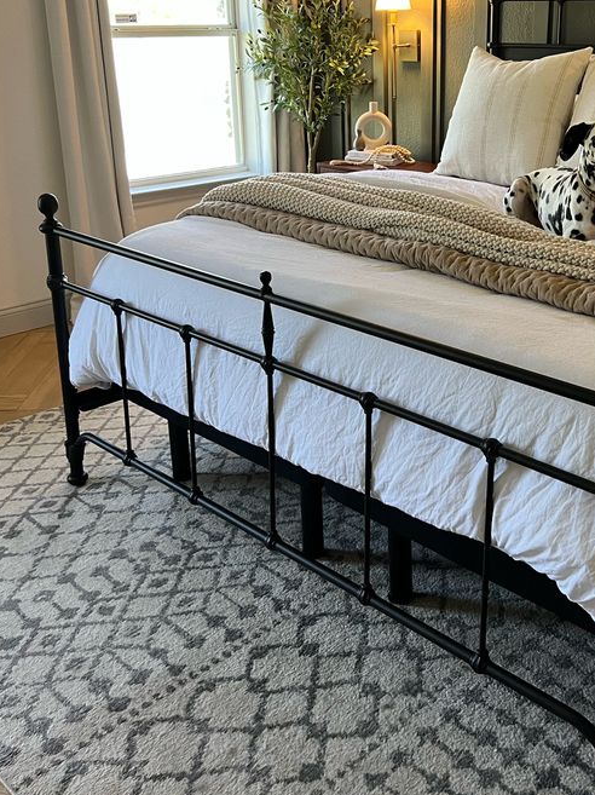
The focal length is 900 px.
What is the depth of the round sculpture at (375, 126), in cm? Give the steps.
Edge pixels: (372, 101), (372, 151)
True span ≈ 24.6 cm
Apparent span = 151 - 101 = 50 px
Depth = focal length * true span / apparent span = 900 * 24.6 / 50 = 442.8 cm
